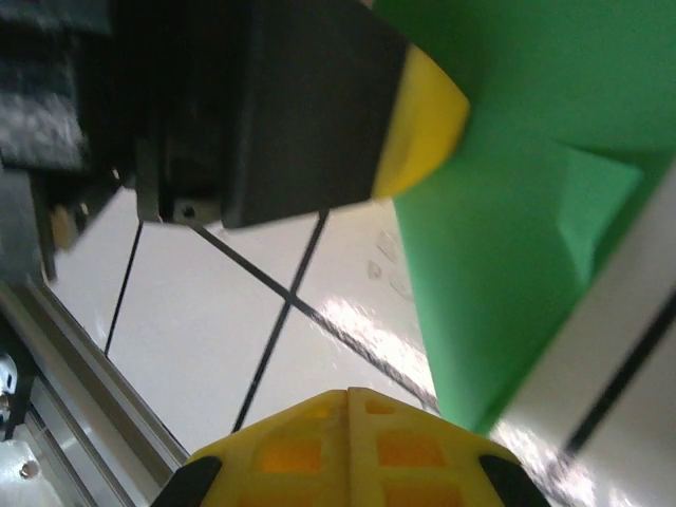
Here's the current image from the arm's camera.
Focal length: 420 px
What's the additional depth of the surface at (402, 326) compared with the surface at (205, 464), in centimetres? 7 cm farther.
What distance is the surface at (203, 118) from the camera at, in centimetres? Somewhere near 9 cm.
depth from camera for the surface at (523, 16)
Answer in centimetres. 11 cm from the camera.
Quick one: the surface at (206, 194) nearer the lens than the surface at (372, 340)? yep
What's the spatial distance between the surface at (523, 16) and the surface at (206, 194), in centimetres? I get 10 cm.
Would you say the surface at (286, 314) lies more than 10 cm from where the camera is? yep
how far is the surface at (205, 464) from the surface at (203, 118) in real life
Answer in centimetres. Looks like 7 cm.
